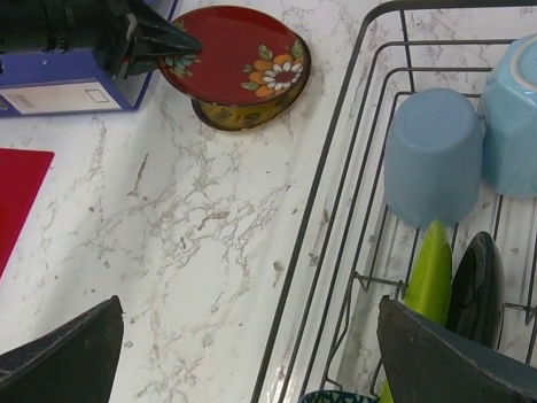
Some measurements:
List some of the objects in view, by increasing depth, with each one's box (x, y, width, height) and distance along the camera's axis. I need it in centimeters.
- black utensil: [445, 232, 60, 118]; 25.9 cm
- light blue cup: [384, 88, 100, 142]; 30.3 cm

